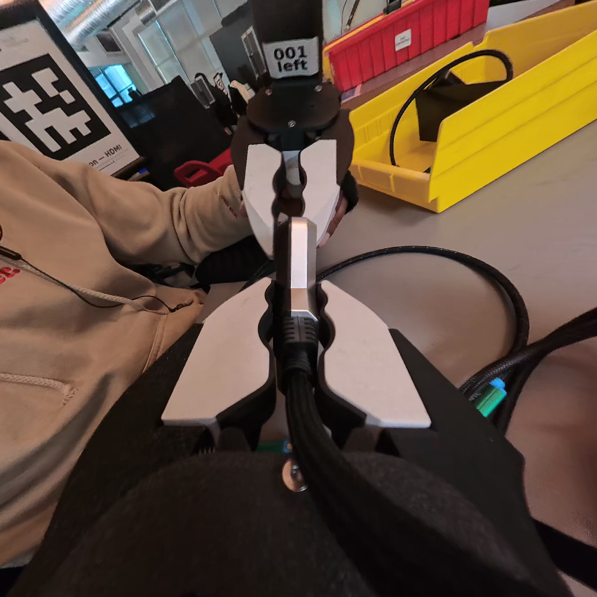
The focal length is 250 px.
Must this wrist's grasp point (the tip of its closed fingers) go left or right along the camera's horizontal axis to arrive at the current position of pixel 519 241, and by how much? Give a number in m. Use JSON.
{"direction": "right", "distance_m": 0.207}

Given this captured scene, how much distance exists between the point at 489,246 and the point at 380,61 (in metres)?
0.775

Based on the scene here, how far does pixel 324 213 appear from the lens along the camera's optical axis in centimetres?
17.0

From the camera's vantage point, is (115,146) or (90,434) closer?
(90,434)

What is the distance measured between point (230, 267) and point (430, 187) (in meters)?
0.277

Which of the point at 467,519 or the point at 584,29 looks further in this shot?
the point at 584,29

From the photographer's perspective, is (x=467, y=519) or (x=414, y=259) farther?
(x=414, y=259)

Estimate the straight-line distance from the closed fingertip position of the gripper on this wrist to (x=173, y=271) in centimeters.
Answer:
40.9

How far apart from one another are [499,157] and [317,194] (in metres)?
0.254

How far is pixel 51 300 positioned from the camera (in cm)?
26.9

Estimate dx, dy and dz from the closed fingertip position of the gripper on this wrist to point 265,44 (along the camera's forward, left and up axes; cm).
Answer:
(2.8, 2.2, 16.7)

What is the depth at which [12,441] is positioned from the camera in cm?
20.3

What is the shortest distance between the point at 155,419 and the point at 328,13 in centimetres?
685.5

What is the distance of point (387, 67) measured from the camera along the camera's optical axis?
28.23 inches

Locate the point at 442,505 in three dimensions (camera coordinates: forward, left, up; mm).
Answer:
(46, -26, -38)

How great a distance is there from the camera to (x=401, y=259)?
0.909ft

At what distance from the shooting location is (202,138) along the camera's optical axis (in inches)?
42.55

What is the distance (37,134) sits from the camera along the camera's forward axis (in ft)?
1.737

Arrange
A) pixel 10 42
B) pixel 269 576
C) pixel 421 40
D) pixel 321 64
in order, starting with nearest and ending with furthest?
pixel 269 576, pixel 321 64, pixel 10 42, pixel 421 40

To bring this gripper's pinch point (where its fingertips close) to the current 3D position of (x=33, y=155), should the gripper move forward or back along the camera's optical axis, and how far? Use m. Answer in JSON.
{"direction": "forward", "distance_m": 0.183}

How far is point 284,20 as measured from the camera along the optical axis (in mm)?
157

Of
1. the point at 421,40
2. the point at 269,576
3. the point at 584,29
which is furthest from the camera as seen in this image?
the point at 421,40

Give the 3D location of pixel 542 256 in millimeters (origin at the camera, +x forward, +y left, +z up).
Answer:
(214, -209, 36)

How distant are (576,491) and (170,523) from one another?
18.6cm

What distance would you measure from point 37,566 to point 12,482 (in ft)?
0.930

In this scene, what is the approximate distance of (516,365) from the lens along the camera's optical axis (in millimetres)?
155

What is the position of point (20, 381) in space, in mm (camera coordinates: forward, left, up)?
(229, 255, -76)
